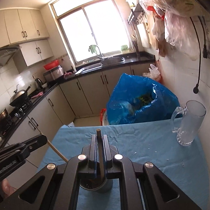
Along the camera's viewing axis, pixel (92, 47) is 1.36 m out.
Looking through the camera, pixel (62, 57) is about 1.68 m away.
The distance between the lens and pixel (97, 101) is 1.52 m.
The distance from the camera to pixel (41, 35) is 1.18 m.
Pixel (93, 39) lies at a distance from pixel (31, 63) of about 1.15 m.
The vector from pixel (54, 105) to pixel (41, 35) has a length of 1.35 m.
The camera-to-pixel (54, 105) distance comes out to 1.30 m.
